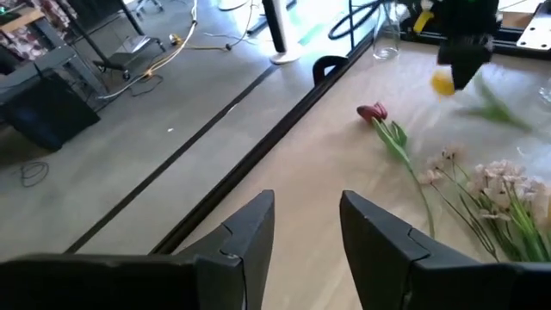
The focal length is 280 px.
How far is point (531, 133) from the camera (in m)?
0.422
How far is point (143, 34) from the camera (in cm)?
307.9
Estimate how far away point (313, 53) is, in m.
2.271
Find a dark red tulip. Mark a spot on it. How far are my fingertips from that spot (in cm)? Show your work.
Where the fingertips would meet: at (304, 206), depth ≈ 11.0 cm
Dark red tulip: at (370, 112), depth ≈ 49.4 cm
Forward = object depth − fingertip depth = 49.4 − 11.0 = 38.4 cm
Right of the fingertips ≈ 15.3 cm
Down from the fingertips ≈ -10.0 cm
Total distance = √(forward² + right² + down²) = √(38.4² + 15.3² + (-10.0)²) = 42.5 cm
